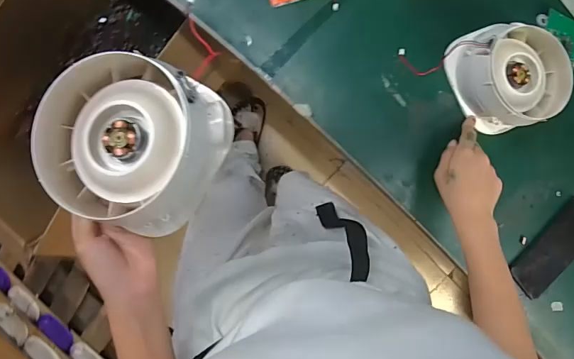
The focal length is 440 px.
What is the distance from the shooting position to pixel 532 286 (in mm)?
554

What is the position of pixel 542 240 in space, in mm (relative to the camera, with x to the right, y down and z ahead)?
(365, 75, 547)

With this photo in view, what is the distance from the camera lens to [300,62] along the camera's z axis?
0.530 meters

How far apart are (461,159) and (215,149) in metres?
0.287

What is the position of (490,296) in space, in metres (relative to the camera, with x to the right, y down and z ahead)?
(0.206, 0.112, 0.394)

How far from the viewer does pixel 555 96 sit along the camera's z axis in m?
0.484

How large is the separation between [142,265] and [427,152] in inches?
15.00

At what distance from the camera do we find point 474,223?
433mm

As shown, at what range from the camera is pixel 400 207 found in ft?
1.792

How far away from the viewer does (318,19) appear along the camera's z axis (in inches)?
20.57

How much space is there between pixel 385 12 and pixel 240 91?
0.692m

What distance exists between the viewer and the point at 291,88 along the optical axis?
0.531 meters

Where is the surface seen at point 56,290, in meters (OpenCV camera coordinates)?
(-0.732, 0.315, 1.205)

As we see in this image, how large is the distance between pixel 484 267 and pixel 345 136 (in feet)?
0.764

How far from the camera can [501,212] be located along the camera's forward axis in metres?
0.550

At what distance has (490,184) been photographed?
1.505 feet
